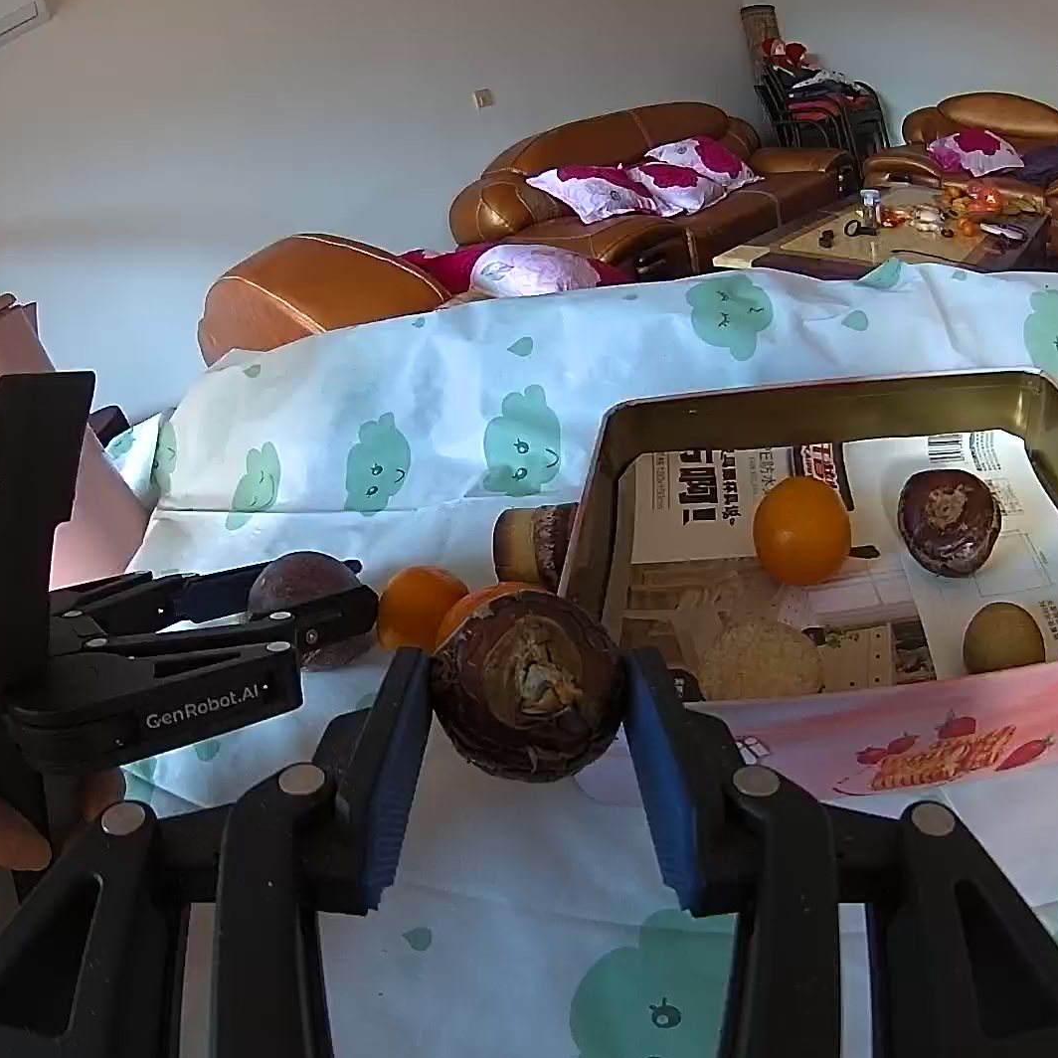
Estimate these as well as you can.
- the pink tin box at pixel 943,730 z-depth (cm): 11.3
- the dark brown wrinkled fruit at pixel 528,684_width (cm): 3.6
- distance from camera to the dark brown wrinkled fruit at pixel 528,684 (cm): 10.6
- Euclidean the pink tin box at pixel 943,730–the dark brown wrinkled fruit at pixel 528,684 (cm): 10.2
